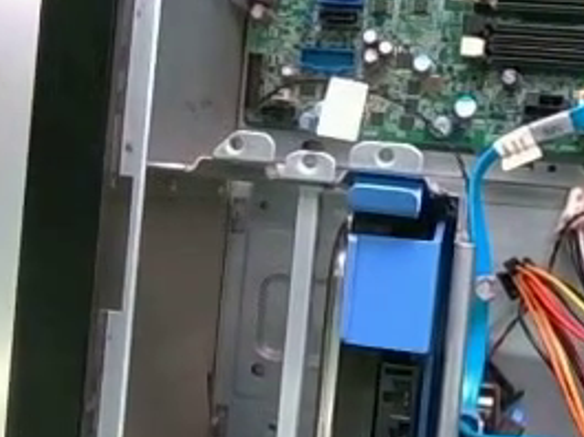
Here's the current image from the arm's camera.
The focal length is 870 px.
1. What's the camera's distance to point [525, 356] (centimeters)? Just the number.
35.0
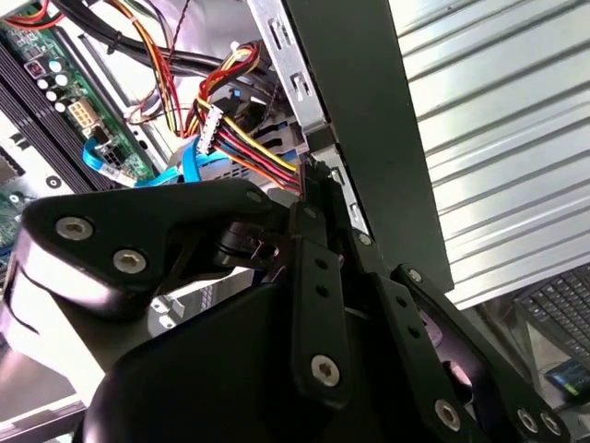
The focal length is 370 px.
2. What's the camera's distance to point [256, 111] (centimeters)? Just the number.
28.4
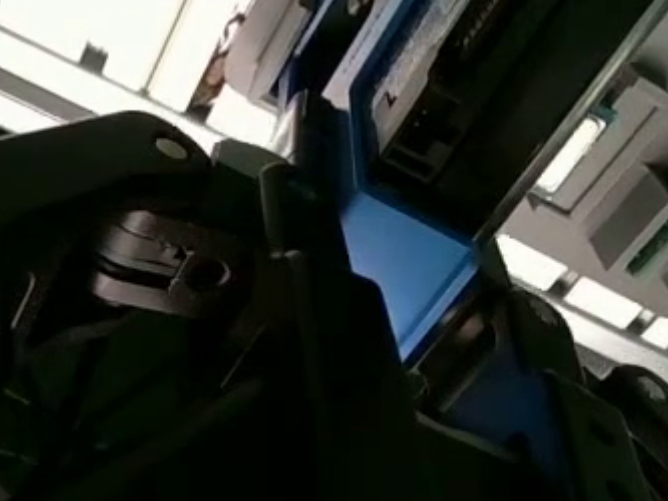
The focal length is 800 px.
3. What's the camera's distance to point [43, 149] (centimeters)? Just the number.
9.6
